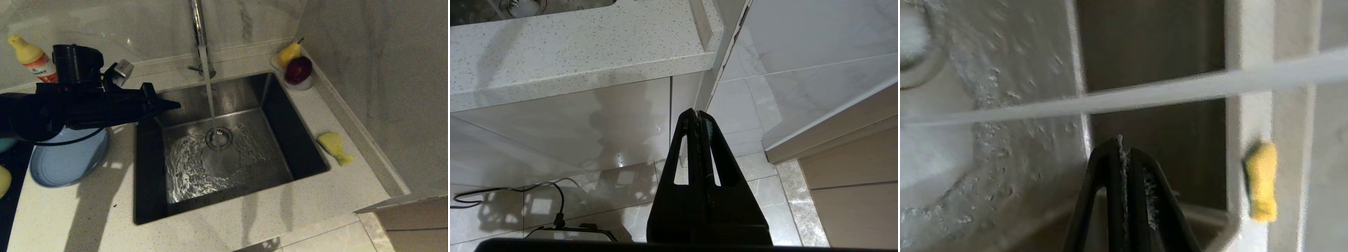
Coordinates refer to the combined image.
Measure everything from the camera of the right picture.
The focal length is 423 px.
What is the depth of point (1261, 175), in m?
0.502
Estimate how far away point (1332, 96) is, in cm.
51.1
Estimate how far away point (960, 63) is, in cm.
47.0
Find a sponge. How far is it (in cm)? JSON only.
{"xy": [1260, 181], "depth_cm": 50.1}
